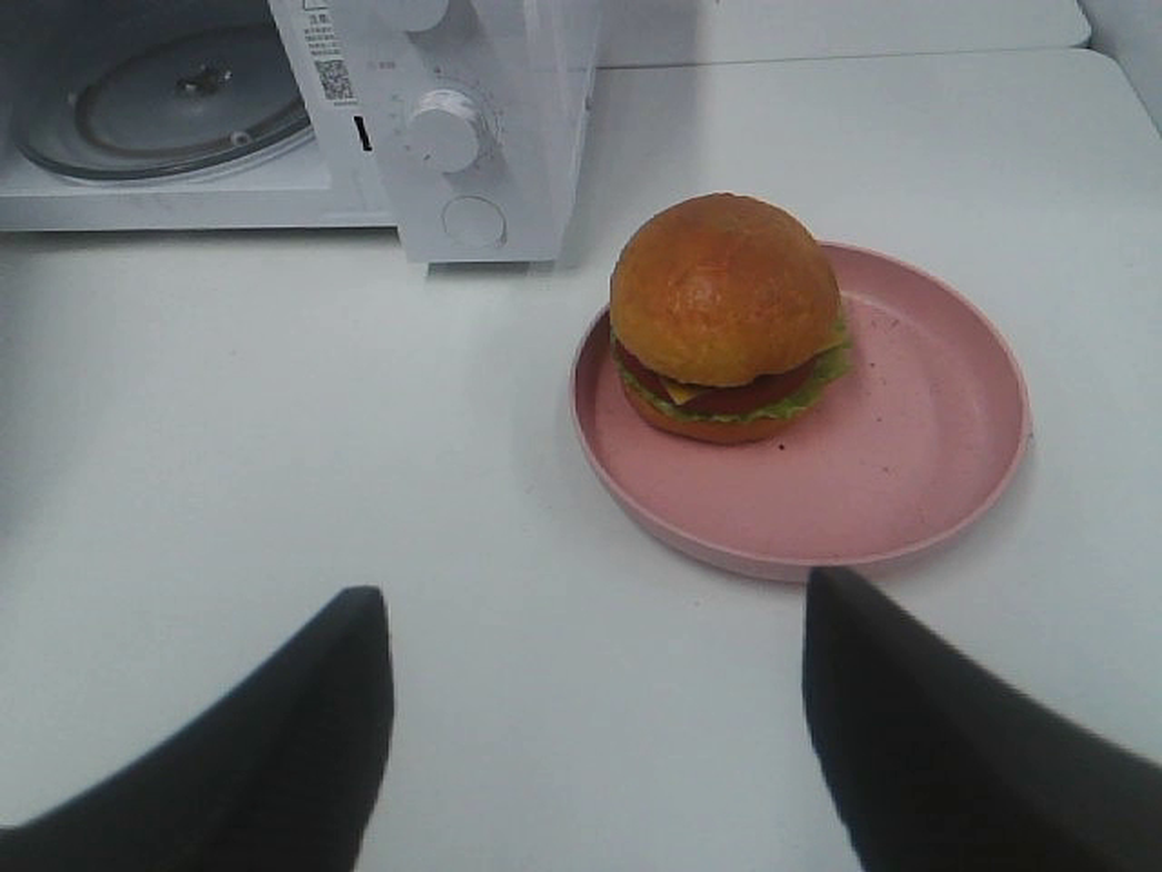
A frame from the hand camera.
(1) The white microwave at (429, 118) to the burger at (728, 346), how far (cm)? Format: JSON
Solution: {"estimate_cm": 18.3}
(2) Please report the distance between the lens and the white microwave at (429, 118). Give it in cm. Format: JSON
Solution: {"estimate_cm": 43.5}
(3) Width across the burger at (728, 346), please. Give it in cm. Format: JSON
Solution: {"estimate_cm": 10.3}
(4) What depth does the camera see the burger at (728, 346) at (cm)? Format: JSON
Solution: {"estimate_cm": 38.3}
